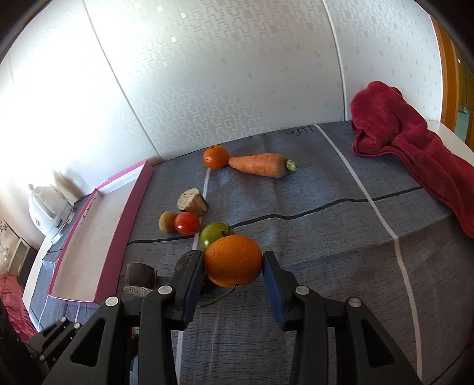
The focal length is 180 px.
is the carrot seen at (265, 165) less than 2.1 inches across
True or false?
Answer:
True
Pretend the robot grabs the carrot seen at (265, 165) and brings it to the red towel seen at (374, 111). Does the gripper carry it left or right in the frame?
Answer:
Right
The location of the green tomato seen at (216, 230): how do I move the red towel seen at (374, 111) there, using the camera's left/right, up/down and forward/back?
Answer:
8.8 inches left, 6.3 inches down, 1.0 inches back
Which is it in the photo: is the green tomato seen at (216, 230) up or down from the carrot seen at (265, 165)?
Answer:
Down
